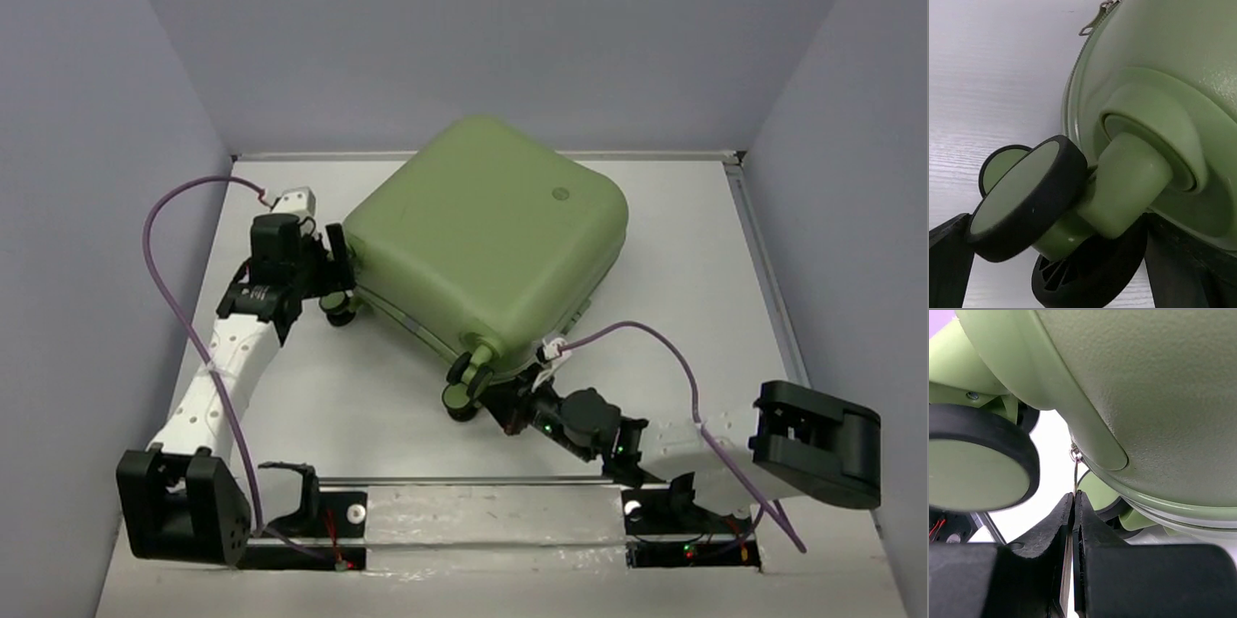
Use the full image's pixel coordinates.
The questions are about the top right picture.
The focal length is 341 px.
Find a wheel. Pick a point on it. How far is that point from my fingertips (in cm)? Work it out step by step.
Where the fingertips would meet: at (1059, 217), depth ≈ 14.9 cm
Wheel: at (1021, 201), depth ≈ 10.5 cm
Ahead = object depth − fingertip depth = 10.5 − 14.9 = -4.4 cm
Right of the fingertips ≈ -1.0 cm
Down from the fingertips ≈ -1.0 cm
Total distance = √(ahead² + right² + down²) = √((-4.4)² + (-1.0)² + (-1.0)²) = 4.6 cm
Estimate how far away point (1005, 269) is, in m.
0.295
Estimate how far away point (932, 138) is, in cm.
28.4
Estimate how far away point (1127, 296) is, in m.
0.315
